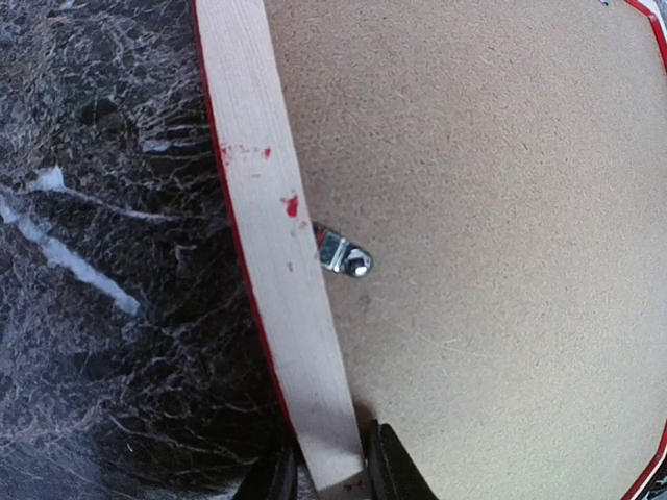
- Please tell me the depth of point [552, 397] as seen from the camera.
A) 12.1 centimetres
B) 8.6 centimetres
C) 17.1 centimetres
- A
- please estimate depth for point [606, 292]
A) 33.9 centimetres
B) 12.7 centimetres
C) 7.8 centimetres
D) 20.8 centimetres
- B
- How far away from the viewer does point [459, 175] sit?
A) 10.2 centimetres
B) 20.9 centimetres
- A
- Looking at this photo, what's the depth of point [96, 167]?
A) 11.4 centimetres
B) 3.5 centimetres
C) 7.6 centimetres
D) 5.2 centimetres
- C
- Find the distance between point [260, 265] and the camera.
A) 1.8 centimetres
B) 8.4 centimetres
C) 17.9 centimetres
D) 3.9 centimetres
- B
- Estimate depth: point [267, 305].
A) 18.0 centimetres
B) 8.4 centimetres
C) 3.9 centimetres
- B
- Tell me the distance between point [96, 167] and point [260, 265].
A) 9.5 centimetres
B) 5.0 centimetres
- B
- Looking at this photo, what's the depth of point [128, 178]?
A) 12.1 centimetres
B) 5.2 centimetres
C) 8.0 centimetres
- C
